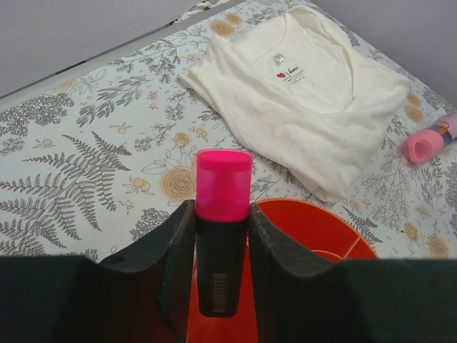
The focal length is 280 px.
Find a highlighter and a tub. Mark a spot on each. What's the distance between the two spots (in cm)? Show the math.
Highlighter: pixel (223, 187), depth ≈ 12.4 cm
Tub: pixel (307, 223), depth ≈ 21.6 cm
Gap across the image ≈ 7.2 cm
Depth gap = 21.6 − 12.4 = 9.2 cm
Total distance = √(gap across the image² + depth gap²) = √(7.2² + 9.2²) = 11.7 cm
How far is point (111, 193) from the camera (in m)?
0.271
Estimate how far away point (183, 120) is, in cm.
33.7
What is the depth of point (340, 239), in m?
0.211
